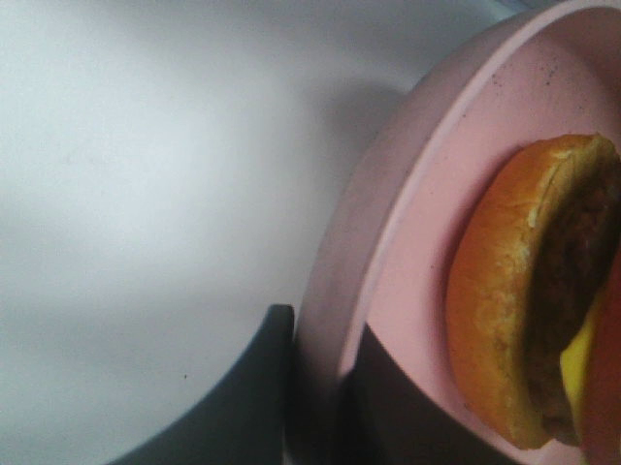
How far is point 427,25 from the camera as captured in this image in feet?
0.81

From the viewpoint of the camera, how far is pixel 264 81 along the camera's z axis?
19.7cm

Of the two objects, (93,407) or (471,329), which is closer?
(471,329)

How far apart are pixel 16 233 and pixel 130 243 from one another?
0.04 m

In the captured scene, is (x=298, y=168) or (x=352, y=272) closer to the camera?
(x=352, y=272)

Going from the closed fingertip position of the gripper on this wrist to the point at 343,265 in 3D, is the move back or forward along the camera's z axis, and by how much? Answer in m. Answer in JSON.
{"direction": "back", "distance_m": 0.034}

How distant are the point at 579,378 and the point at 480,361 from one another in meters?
0.02

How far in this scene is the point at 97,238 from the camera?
0.17 meters

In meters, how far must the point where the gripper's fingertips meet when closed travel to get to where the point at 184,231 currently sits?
0.09

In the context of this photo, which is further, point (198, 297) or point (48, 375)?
point (198, 297)

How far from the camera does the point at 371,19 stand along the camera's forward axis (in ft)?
0.73

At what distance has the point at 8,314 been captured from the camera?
156mm

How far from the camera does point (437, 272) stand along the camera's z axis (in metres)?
0.14

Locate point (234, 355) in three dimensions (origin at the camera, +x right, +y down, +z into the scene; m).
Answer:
(-0.033, 0.061, 0.210)

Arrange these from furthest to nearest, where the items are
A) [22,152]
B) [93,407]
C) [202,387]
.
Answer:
[202,387], [93,407], [22,152]

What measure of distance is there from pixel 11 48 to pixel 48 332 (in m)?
0.09

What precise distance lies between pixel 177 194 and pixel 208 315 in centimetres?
5.2

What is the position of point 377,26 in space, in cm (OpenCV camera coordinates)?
(3.1, -8.8, 22.7)

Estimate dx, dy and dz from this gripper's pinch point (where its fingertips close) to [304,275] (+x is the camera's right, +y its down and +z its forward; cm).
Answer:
(-0.3, -0.3, 10.6)

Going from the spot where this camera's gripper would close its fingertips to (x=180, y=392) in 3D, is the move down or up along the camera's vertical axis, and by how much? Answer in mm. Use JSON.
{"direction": "down", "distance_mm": 41}

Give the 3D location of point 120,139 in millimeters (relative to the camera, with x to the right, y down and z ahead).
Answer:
(-65, -26, 168)

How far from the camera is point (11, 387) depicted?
15.9 centimetres

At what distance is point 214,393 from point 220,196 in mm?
123

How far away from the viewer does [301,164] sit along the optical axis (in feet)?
0.70

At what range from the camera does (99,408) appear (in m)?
0.18

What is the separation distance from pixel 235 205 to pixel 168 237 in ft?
0.10

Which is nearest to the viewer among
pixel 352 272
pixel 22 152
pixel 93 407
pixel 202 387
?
pixel 352 272
